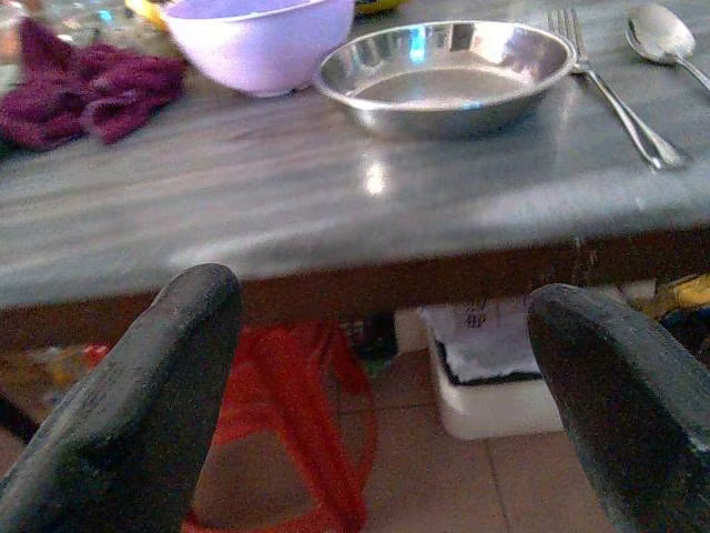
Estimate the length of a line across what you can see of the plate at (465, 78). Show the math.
True size ≈ 14.4 cm
Endpoints: (313, 83), (564, 76)
Size in the image = √((564 − 313)² + (83 − 76)²) = 251 px
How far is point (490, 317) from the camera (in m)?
0.744
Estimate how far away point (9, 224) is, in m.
0.258
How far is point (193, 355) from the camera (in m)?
0.073
